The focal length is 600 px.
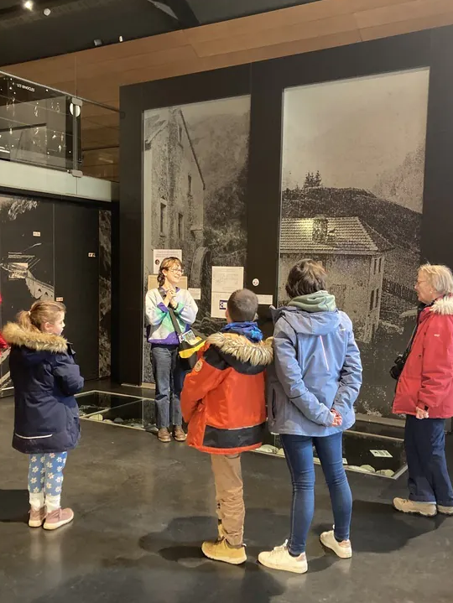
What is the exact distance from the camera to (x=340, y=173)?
19.1ft

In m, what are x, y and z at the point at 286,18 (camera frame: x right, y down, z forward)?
(0.78, -3.69, 8.04)

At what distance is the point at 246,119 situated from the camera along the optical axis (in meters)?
6.34

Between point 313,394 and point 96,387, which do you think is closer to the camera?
point 313,394

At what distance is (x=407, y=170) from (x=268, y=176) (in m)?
1.37

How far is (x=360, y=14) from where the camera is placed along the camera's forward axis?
7.68 m

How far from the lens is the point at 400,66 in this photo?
5500mm

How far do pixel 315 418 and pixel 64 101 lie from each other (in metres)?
5.97

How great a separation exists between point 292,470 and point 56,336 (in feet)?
4.35

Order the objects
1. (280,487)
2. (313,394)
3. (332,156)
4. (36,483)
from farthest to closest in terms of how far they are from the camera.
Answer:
(332,156) → (280,487) → (36,483) → (313,394)

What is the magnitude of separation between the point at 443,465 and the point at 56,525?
2.17 meters

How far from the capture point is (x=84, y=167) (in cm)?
727

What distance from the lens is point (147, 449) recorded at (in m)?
4.57

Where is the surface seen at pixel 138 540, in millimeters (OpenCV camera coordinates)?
(-452, 1234, 3010)

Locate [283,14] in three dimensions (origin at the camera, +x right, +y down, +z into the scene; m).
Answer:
(0.74, -3.72, 8.02)

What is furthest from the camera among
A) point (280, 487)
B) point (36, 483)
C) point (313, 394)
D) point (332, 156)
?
point (332, 156)

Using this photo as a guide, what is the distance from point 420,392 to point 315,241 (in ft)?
9.46

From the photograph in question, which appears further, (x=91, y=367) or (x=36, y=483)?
(x=91, y=367)

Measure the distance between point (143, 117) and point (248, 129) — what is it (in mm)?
1433

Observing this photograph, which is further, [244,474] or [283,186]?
[283,186]

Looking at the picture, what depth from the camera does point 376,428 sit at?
540 cm

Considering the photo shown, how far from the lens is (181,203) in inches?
268

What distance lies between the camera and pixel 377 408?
567 cm
